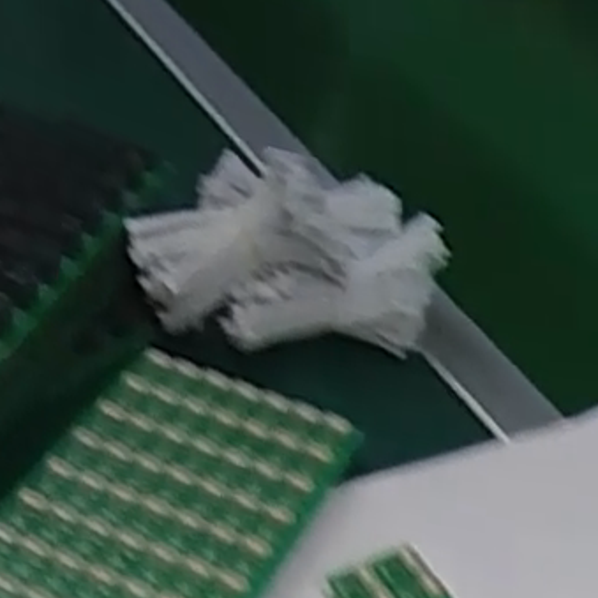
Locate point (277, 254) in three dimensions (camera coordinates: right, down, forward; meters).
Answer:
(-0.010, -0.022, 0.610)

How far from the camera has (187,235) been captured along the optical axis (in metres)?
0.590

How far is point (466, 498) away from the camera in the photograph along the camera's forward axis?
55.5 cm

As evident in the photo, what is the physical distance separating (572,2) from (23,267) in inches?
31.87

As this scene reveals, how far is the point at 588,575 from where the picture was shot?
1.718ft

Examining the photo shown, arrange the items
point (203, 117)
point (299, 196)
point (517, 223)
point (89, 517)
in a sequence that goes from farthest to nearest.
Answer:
1. point (517, 223)
2. point (203, 117)
3. point (299, 196)
4. point (89, 517)

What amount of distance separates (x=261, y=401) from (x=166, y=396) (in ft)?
0.147

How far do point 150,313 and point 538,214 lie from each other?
69.2 cm

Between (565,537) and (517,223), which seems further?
(517,223)

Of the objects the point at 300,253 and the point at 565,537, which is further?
the point at 300,253

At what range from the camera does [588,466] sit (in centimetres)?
56.0

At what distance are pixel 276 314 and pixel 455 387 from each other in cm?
10.3

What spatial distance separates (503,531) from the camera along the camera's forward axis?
539 mm

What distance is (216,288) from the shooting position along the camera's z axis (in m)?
0.600

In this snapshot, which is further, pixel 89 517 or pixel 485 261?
pixel 485 261

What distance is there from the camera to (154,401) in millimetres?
569

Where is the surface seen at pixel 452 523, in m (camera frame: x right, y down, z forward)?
(0.070, 0.103, 0.547)

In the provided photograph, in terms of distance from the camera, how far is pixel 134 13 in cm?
92.4

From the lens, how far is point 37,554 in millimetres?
491

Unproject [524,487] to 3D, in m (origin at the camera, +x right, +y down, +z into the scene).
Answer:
(0.105, 0.088, 0.554)

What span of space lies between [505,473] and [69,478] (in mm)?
201

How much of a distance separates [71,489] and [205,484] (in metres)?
0.058

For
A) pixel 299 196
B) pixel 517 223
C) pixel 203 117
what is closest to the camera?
pixel 299 196
